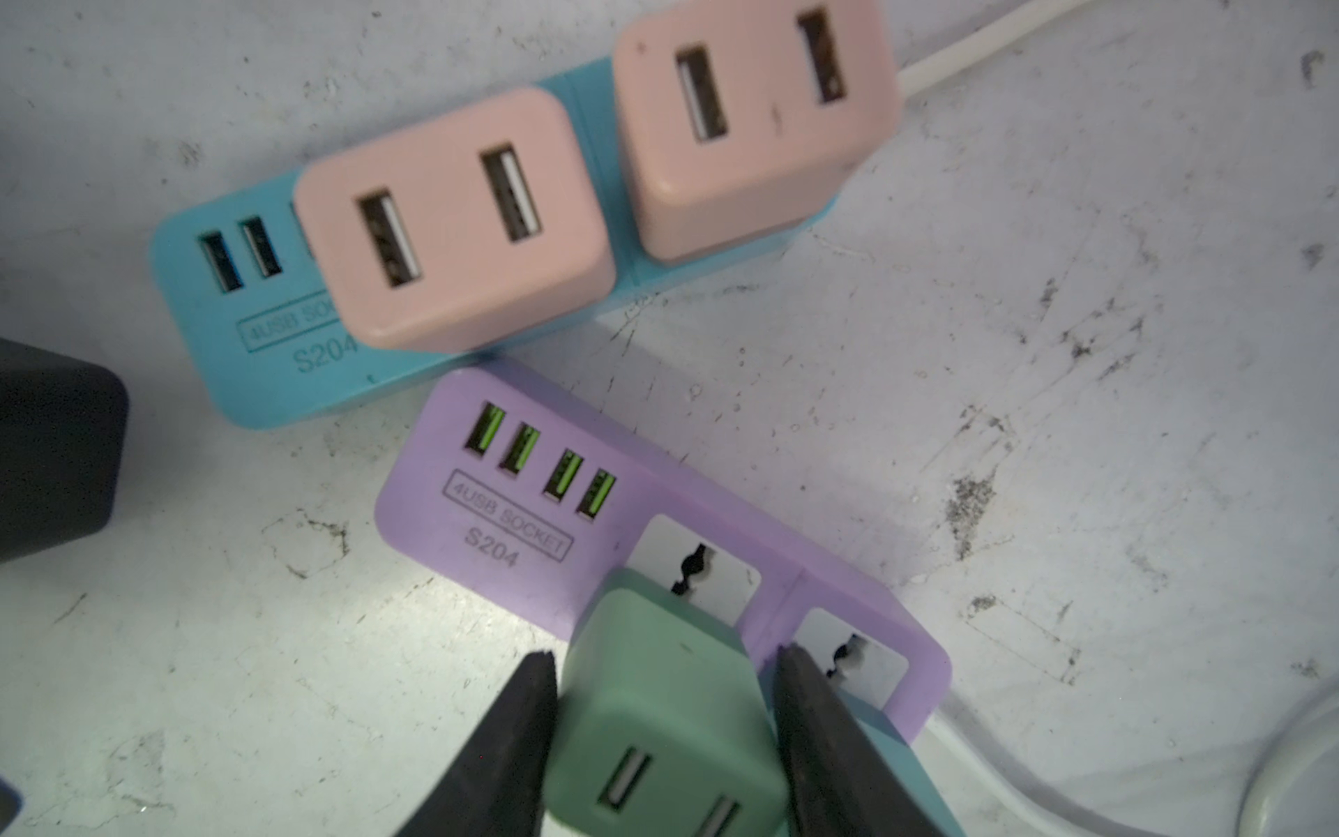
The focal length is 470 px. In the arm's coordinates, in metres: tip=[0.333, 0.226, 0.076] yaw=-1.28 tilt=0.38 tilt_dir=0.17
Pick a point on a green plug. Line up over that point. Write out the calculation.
Green plug: at (658, 695)
Going straight down, the gripper lands at: (656, 673)
Gap right in the picture: about 0.000 m
Gap up in the picture: about 0.004 m
Picture right, in the arm's axes = (cos(yaw), sin(yaw)) = (cos(-1.28), sin(-1.28)) = (0.287, -0.958)
Picture up, in the arm's axes = (-sin(yaw), cos(yaw)) = (0.958, 0.287)
Move = gap right * picture right + gap up * picture up = 0.000 * (0.287, -0.958) + 0.004 * (0.958, 0.287) = (0.004, 0.001) m
New position = tip + move = (0.333, 0.226) + (0.004, 0.001) = (0.337, 0.227) m
Distance to move = sqrt(0.004^2 + 0.001^2) = 0.004 m
Lined up before the move (within 0.02 m)? 0.004 < 0.02, so yes
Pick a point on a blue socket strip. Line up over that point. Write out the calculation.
Blue socket strip: at (240, 340)
Going straight down, the gripper lands at: (656, 673)
Gap right in the picture: about -0.095 m
Gap up in the picture: about 0.063 m
Picture right, in the arm's axes = (cos(yaw), sin(yaw)) = (cos(-1.28), sin(-1.28)) = (0.287, -0.958)
Picture up, in the arm's axes = (-sin(yaw), cos(yaw)) = (0.958, 0.287)
Move = gap right * picture right + gap up * picture up = -0.095 * (0.287, -0.958) + 0.063 * (0.958, 0.287) = (0.033, 0.109) m
New position = tip + move = (0.333, 0.226) + (0.033, 0.109) = (0.366, 0.335) m
Distance to move = sqrt(0.033^2 + 0.109^2) = 0.114 m
Lined up before the move (within 0.02 m)? 0.114 >= 0.02, so no
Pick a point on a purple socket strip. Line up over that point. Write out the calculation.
Purple socket strip: at (520, 506)
Going straight down, the gripper lands at: (656, 673)
Gap right in the picture: about -0.032 m
Gap up in the picture: about 0.024 m
Picture right, in the arm's axes = (cos(yaw), sin(yaw)) = (cos(-1.28), sin(-1.28)) = (0.287, -0.958)
Picture up, in the arm's axes = (-sin(yaw), cos(yaw)) = (0.958, 0.287)
Move = gap right * picture right + gap up * picture up = -0.032 * (0.287, -0.958) + 0.024 * (0.958, 0.287) = (0.014, 0.038) m
New position = tip + move = (0.333, 0.226) + (0.014, 0.038) = (0.347, 0.264) m
Distance to move = sqrt(0.014^2 + 0.038^2) = 0.040 m
Lined up before the move (within 0.02 m)? 0.040 >= 0.02, so no
